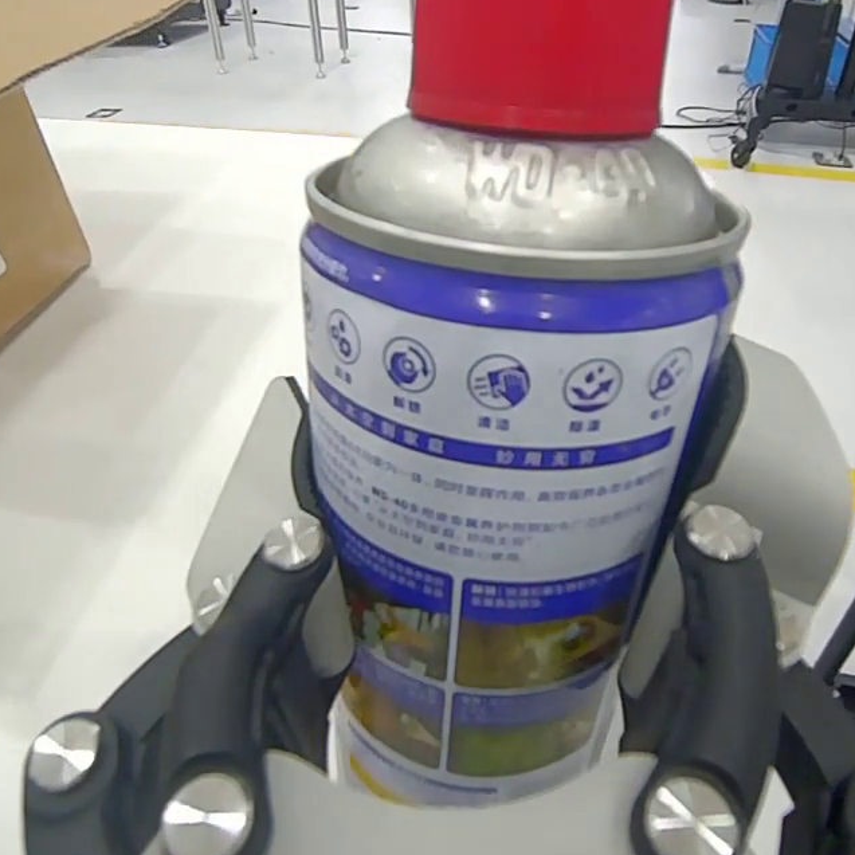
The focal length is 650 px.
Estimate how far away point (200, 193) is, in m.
0.476
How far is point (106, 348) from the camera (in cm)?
33.5
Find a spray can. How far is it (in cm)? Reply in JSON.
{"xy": [521, 277], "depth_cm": 7.2}
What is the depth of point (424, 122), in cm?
8.3
